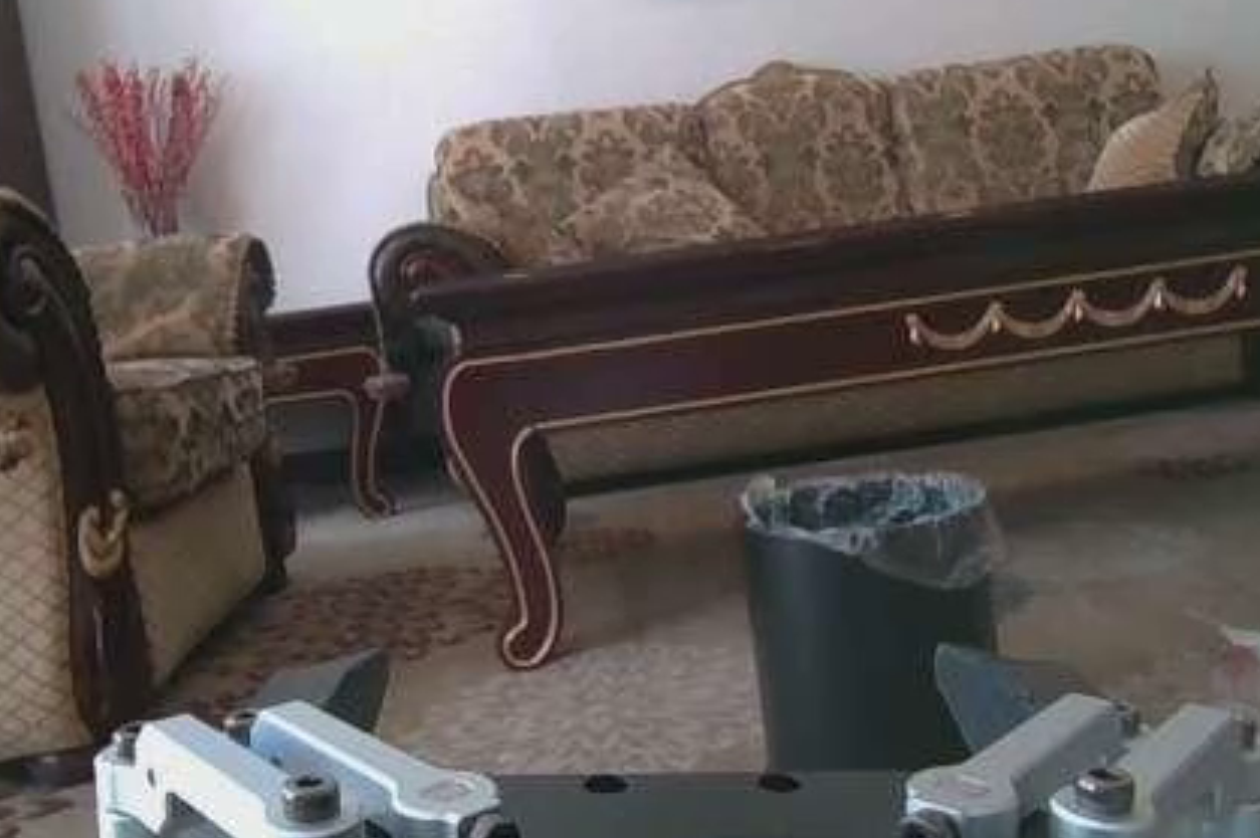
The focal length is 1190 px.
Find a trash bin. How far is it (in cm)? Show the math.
Pixel: (872, 565)
Edge pixels: (751, 624), (989, 618)
Apparent size = sqrt((989 - 751)^2 + (624 - 618)^2) = 238 px
Real size ≈ 19.9 cm
Depth = focal length * real size / apparent size = 1190 * 19.9 / 238 = 99.5 cm
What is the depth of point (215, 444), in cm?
170.4
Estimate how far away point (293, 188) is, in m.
3.533
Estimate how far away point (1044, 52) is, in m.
3.588
